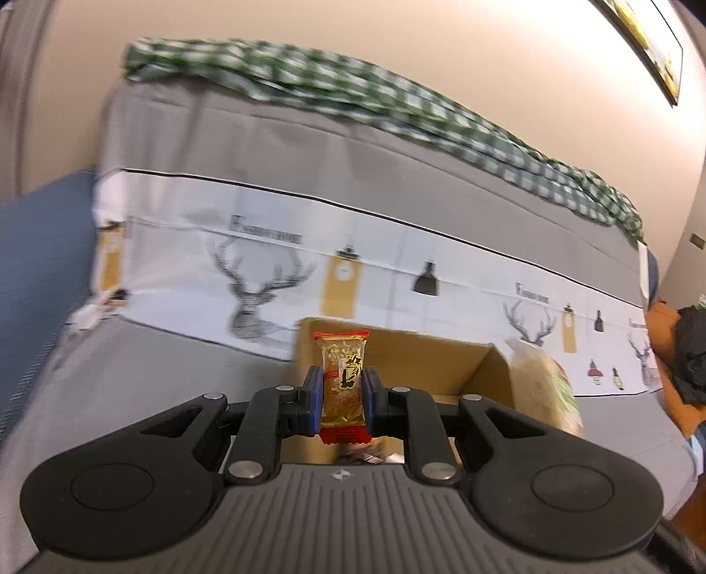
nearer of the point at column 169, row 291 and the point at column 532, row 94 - the point at column 169, row 291
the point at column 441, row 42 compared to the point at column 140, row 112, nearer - the point at column 140, row 112
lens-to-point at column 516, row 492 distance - 49 millimetres
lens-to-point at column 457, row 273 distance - 658 millimetres
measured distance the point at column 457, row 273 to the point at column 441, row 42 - 589 millimetres
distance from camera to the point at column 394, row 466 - 62 millimetres
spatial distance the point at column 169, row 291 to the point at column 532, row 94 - 1033 millimetres
